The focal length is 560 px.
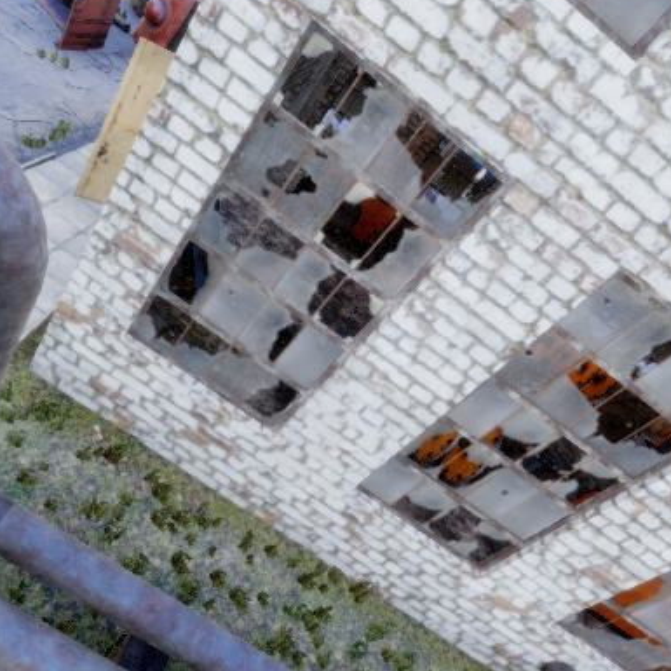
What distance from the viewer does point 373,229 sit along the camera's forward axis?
70.6 feet

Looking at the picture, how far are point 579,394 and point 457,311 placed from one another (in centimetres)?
1969

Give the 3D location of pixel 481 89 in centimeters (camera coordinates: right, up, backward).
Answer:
(149, 257, -625)

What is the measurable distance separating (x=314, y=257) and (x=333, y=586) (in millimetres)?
11056

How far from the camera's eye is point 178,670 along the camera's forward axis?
7278 mm

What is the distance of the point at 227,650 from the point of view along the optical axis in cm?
659

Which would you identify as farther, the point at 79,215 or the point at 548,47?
the point at 79,215

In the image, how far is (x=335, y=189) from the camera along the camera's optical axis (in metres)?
20.2

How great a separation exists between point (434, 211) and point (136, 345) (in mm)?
28550

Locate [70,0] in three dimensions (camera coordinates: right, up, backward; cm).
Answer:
(-1014, 1268, -2084)

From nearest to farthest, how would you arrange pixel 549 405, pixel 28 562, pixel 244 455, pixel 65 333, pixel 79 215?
pixel 28 562 → pixel 65 333 → pixel 244 455 → pixel 79 215 → pixel 549 405

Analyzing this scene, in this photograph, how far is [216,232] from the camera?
12654 millimetres

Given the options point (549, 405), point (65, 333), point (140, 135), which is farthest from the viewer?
point (549, 405)

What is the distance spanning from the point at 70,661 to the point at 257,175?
1754 cm

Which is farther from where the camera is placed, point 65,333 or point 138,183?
point 65,333

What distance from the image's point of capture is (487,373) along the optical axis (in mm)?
7910

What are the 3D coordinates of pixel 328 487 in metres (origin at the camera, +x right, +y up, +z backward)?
(-0.16, -2.59, -9.38)

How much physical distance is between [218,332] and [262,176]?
1351cm

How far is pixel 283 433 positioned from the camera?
892 cm

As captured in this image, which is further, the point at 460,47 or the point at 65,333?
the point at 65,333

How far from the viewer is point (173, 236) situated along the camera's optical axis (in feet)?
24.6

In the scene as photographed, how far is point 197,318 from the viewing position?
27.1ft

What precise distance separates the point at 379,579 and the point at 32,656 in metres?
6.55
